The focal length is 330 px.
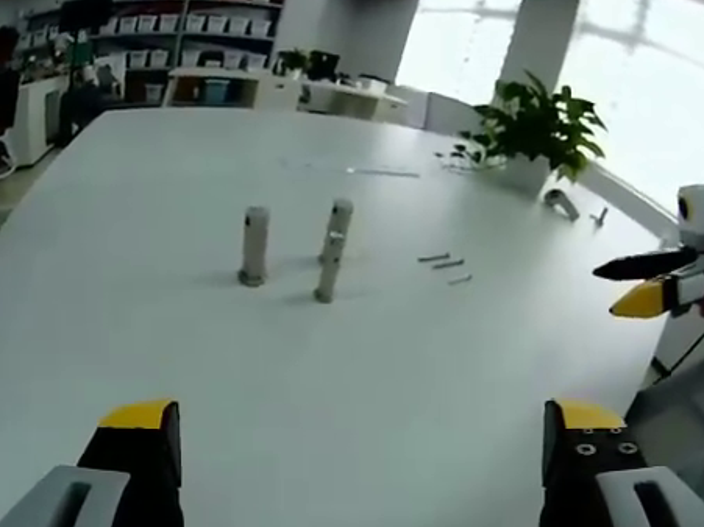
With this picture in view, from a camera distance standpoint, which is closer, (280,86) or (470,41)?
(280,86)

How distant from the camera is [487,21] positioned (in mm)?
2591

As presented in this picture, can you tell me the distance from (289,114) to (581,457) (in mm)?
1096

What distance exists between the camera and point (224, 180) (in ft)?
1.447

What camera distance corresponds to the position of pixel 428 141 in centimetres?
112.8

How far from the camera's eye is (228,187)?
0.424 metres

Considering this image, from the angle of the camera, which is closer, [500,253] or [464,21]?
[500,253]

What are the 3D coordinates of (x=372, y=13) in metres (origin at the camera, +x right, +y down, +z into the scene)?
(0.329, -4.208, 4.354)

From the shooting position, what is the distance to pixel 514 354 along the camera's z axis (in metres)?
0.274

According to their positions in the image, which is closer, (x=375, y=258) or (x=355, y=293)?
(x=355, y=293)

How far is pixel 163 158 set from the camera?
47.0 centimetres

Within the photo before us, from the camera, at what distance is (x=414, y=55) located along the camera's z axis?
3.687 meters

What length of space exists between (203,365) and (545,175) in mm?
992

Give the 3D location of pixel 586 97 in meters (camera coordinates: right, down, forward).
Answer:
(1.858, -1.318, 1.874)

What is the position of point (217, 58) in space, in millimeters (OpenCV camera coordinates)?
(-2166, -3284, 4213)

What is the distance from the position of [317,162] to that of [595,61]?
2.694 meters

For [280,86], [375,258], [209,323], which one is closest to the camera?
[209,323]

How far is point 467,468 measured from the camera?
0.172 meters

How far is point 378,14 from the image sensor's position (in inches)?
165.85

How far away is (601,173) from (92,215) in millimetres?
2777

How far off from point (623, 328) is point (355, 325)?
0.413m

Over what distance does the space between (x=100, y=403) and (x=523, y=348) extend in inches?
13.80

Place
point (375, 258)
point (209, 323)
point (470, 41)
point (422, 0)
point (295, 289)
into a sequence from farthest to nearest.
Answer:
point (422, 0) → point (470, 41) → point (375, 258) → point (295, 289) → point (209, 323)
